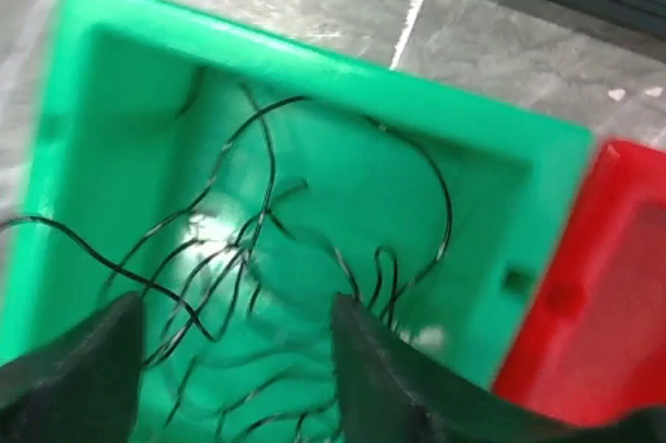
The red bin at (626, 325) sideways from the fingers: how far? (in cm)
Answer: Looks like 13.0 cm right.
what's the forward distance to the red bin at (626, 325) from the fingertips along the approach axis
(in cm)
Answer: It's 2.2 cm.
